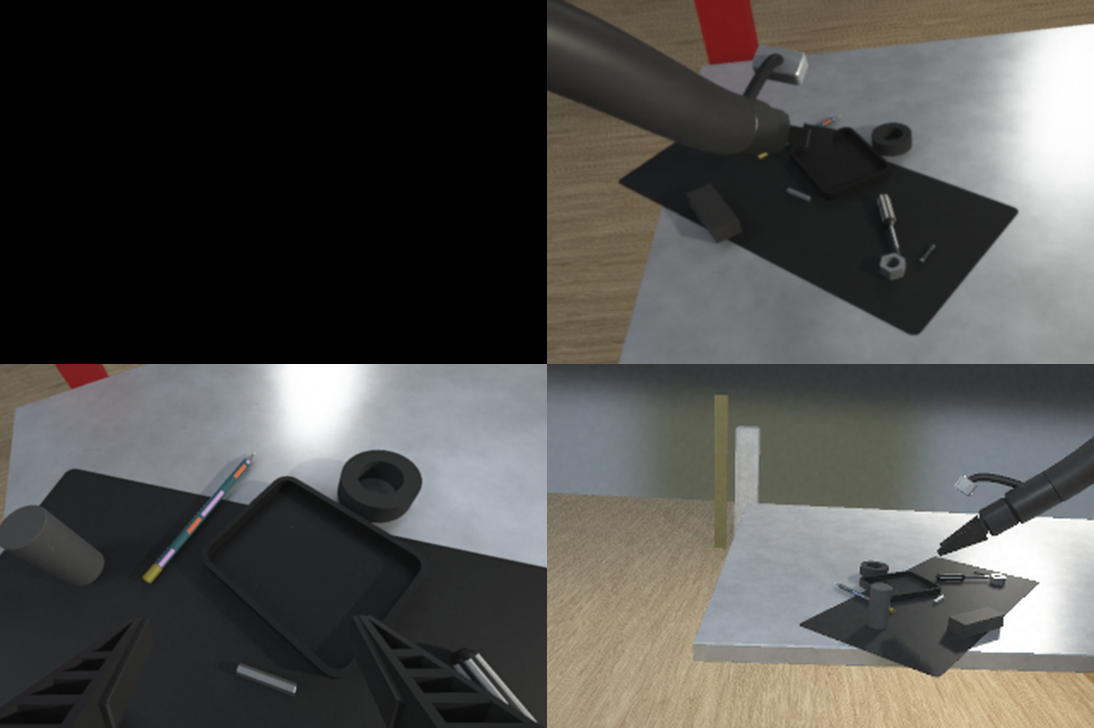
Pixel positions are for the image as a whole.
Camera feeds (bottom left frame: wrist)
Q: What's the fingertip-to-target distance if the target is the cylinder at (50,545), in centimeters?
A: 15 cm.
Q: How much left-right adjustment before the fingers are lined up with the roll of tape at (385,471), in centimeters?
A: 11 cm to the right.
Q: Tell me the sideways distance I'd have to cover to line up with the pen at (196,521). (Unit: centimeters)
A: 4 cm to the left.
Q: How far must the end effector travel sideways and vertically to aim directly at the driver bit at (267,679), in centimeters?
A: 1 cm to the right / 7 cm down.
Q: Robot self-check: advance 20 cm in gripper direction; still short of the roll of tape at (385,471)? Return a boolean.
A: False
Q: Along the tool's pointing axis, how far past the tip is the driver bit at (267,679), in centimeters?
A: 4 cm.
